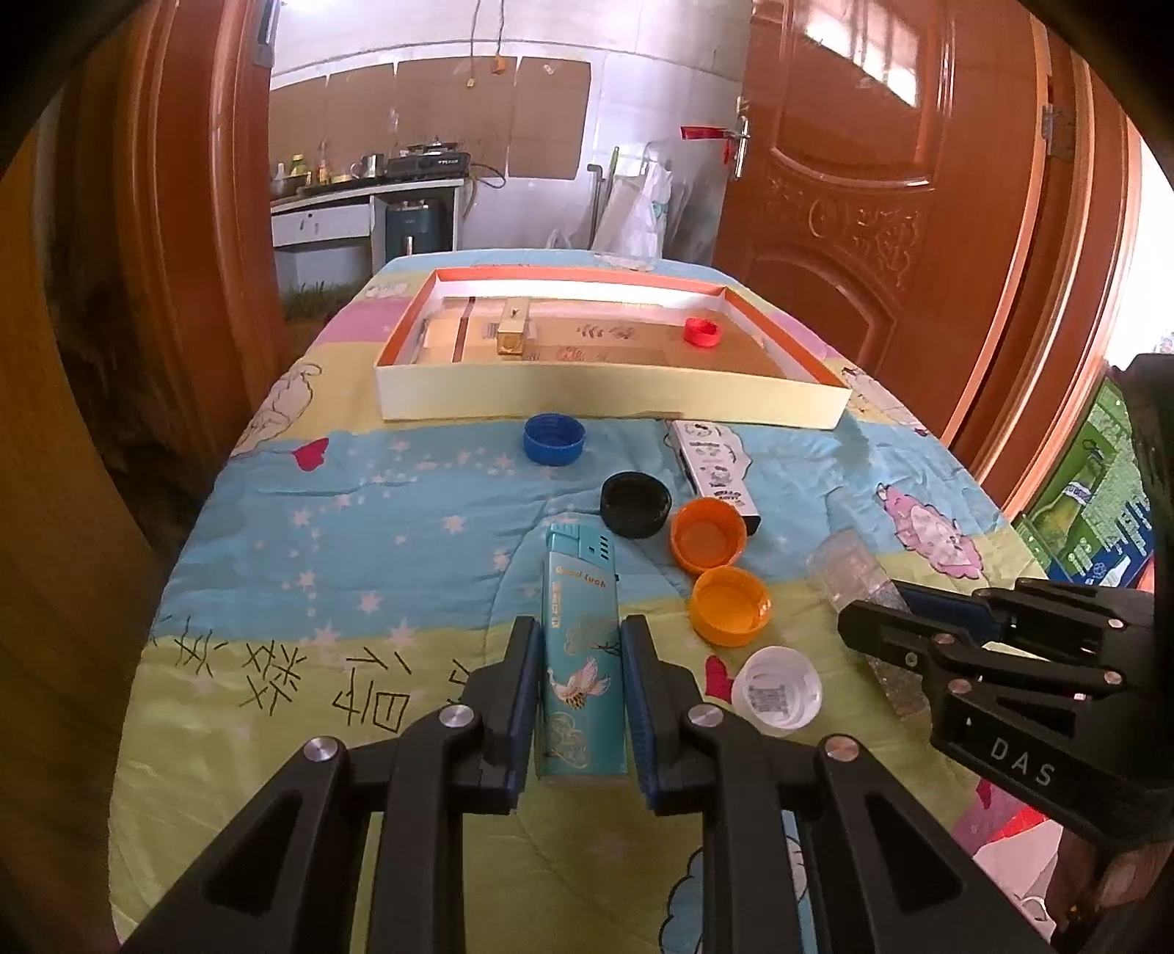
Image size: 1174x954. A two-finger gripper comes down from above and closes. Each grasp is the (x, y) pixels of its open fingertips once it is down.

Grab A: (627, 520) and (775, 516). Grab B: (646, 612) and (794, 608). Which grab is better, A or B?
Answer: B

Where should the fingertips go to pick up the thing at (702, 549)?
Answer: [[657, 592], [781, 593]]

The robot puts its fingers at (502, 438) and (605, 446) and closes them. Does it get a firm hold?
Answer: Yes

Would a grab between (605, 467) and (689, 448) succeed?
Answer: No

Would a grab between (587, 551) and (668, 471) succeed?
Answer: Yes

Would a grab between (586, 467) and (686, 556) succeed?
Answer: No

